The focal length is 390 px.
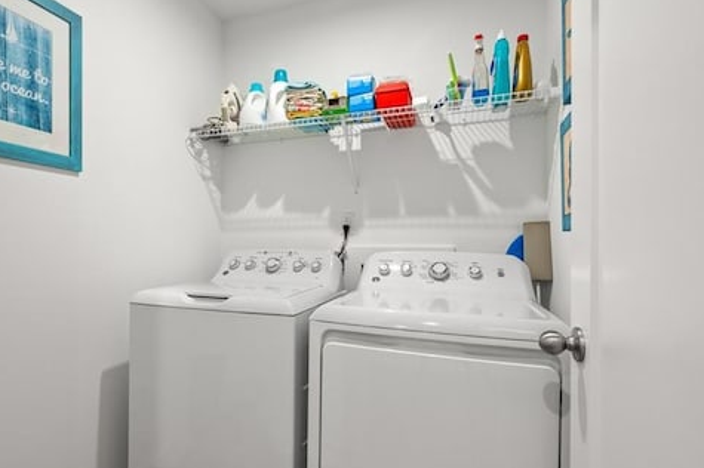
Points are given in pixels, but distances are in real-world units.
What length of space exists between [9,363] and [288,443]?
97 centimetres

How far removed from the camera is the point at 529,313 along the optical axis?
1245 millimetres

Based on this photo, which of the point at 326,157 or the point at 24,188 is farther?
the point at 326,157

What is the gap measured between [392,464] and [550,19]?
184 cm

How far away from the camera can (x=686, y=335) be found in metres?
0.43

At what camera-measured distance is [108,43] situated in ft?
5.13

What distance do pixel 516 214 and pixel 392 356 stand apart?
3.54 feet

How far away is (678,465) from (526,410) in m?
0.67

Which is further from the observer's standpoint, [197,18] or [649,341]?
[197,18]

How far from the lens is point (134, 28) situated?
1705 millimetres

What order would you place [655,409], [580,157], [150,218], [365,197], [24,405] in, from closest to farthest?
1. [655,409]
2. [580,157]
3. [24,405]
4. [150,218]
5. [365,197]

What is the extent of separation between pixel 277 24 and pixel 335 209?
1154 millimetres

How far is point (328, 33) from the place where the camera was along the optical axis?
221cm

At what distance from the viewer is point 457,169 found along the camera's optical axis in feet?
6.54

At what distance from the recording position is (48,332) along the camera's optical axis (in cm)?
125

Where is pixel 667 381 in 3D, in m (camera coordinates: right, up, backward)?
(0.34, -0.16, -0.46)

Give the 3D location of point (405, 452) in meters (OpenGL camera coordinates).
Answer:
(0.15, -0.65, -1.12)

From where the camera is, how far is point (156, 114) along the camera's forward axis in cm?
182

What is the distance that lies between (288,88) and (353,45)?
46 cm

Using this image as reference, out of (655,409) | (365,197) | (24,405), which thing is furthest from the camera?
(365,197)

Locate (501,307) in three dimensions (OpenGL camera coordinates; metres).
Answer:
(0.48, -0.25, -1.33)

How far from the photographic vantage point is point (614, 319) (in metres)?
0.61
